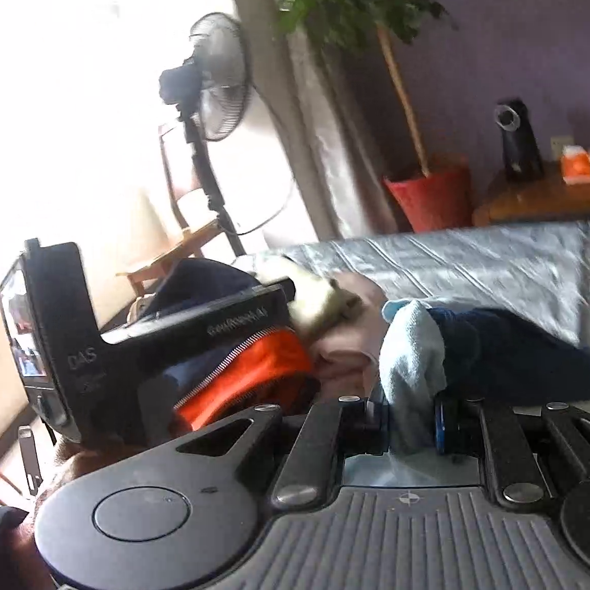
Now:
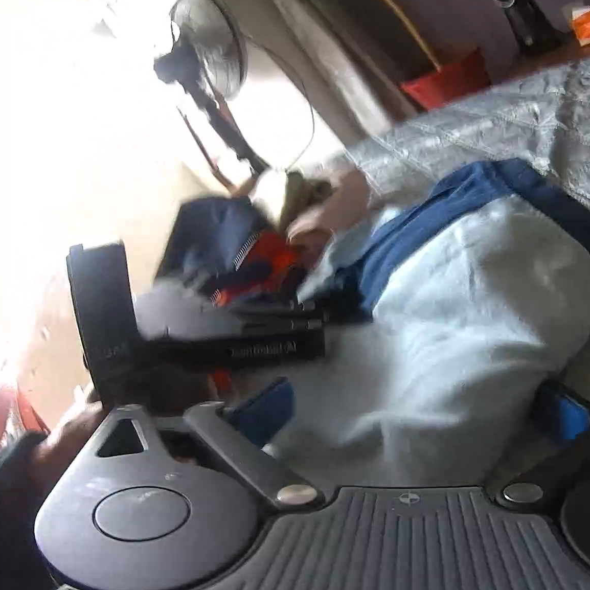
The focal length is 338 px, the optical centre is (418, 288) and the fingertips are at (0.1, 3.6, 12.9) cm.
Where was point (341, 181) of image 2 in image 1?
[371, 300]
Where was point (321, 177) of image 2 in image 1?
[349, 288]
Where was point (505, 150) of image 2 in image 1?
[527, 308]
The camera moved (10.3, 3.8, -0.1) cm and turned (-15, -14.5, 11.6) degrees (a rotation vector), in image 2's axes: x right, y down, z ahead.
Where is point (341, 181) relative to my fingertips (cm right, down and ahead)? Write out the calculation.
Same point in image 1: (371, 300)
Lens distortion: small
Corrected for the turn = (371, 300) rotated by (15, 14.5, -11.6) degrees = (451, 211)
Shift in x = 451 − 341 = 110 px
Pixels from centre = 451 − 418 = 33 px
Depth = (focal length × move right − pixels from centre × move ahead) / shift = (338 × 10.3 − 33 × (-0.1)) / 110 = (3481.4 − (-3.3)) / 110 = 3484.7 / 110 = 31.7 cm
Right of the camera ≈ -7.6 cm
Down from the camera ≈ -10.6 cm
Offset = (right, down, depth) − fingertips = (-7.6, -10.6, 31.7) − (0.1, 3.6, 12.9) = (-7.7, -14.2, 18.8) cm
Between the fingers? no
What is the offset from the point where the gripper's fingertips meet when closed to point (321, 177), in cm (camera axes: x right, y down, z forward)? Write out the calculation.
Same point in image 1: (349, 288)
Lens distortion: small
Corrected for the turn = (349, 288) rotated by (15, 14.5, -11.6) degrees = (427, 204)
Shift in x = 427 − 321 = 106 px
Pixels from centre = 427 − 418 = 9 px
Depth = (focal length × move right − pixels from centre × move ahead) / shift = (338 × 10.3 − 9 × (-0.1)) / 106 = (3481.4 − (-0.9)) / 106 = 3482.3 / 106 = 32.9 cm
Right of the camera ≈ -10.1 cm
Down from the camera ≈ -11.6 cm
Offset = (right, down, depth) − fingertips = (-10.1, -11.6, 32.9) − (0.1, 3.6, 12.9) = (-10.2, -15.2, 20.0) cm
Between the fingers? no
